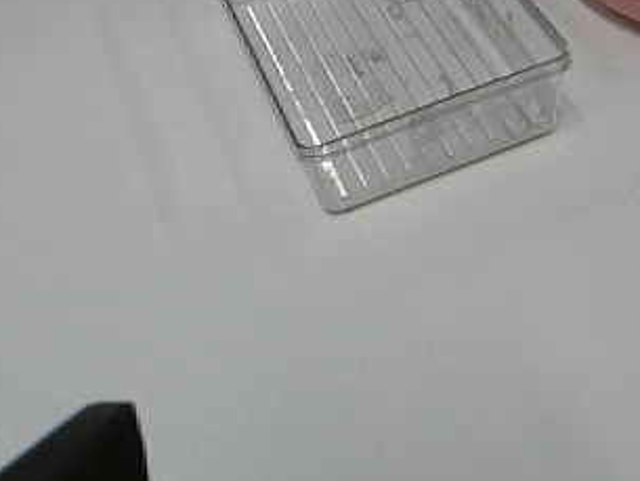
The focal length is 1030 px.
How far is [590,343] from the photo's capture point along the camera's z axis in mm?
413

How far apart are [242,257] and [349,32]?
157 millimetres

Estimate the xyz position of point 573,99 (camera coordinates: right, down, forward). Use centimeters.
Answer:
(12.6, -7.0, 50.2)

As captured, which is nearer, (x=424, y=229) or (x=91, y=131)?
(x=424, y=229)

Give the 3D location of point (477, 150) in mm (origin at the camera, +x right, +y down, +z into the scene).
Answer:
(74, -43, 483)

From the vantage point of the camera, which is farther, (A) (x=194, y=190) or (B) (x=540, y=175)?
(A) (x=194, y=190)

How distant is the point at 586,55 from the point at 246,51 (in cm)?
18.1

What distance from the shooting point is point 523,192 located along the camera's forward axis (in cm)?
47.0

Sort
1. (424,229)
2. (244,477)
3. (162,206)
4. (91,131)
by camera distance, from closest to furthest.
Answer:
1. (244,477)
2. (424,229)
3. (162,206)
4. (91,131)

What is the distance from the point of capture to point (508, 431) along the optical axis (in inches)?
15.58

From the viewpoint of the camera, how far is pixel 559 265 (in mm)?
440

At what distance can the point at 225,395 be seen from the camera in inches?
16.91

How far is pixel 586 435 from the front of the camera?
0.39 meters

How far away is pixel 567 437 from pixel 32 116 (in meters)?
0.33

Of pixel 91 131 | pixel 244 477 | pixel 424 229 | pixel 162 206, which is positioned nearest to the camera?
pixel 244 477

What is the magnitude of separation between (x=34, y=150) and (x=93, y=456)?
0.46m

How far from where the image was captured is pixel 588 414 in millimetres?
394

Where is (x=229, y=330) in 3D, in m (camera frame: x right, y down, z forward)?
(-0.038, 0.038, 0.450)

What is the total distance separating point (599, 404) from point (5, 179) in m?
0.31

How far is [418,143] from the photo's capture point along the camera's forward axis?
468mm

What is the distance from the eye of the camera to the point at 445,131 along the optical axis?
0.47m

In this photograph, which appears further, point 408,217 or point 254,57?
point 254,57

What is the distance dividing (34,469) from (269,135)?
424 millimetres
